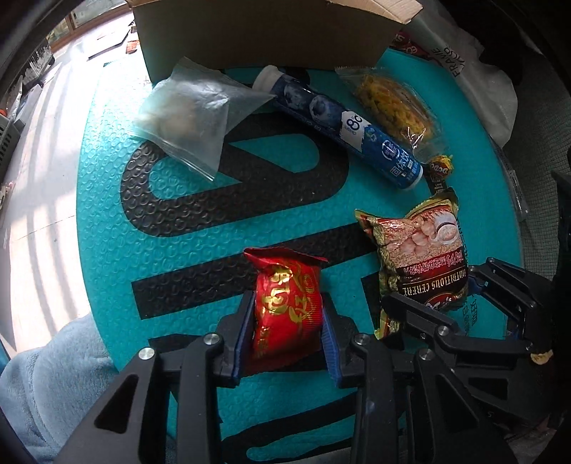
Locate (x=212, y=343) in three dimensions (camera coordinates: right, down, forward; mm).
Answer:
(-27, 38, 72)

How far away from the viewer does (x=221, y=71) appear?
0.485ft

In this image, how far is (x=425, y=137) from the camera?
154 millimetres

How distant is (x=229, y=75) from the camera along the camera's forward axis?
0.490 feet

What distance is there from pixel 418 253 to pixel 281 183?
100 millimetres

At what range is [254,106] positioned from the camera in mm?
116

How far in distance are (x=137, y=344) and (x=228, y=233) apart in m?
0.098

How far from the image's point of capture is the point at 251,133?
14.6 cm

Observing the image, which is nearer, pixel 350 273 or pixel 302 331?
pixel 302 331

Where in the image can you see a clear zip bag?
(189, 114)

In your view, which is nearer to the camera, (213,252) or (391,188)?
(213,252)

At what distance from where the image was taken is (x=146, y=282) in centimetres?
11.5

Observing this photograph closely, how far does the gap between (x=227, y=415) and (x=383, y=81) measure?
0.314 metres

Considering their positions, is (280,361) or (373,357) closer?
(373,357)

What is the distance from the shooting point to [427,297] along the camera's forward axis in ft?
0.374

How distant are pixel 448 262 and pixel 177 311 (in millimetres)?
172

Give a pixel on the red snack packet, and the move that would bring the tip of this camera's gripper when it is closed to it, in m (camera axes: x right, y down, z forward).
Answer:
[286, 300], offset (0.001, -0.008, -0.034)

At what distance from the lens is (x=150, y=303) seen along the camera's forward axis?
114 mm

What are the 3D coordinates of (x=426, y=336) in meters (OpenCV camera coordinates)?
(0.078, 0.052, 0.094)
